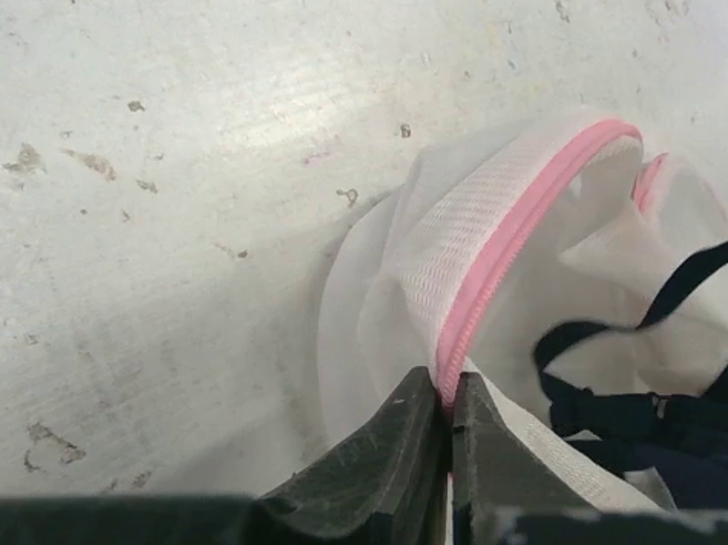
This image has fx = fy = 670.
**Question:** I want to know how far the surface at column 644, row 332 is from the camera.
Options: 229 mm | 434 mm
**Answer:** 229 mm

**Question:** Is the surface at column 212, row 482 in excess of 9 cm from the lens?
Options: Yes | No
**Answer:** Yes

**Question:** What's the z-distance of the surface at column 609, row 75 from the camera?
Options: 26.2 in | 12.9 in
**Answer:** 12.9 in

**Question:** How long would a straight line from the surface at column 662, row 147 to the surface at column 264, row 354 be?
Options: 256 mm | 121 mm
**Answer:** 256 mm

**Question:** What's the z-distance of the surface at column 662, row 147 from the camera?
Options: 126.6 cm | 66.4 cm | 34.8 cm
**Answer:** 34.8 cm

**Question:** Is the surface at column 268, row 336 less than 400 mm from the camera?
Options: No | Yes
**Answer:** Yes

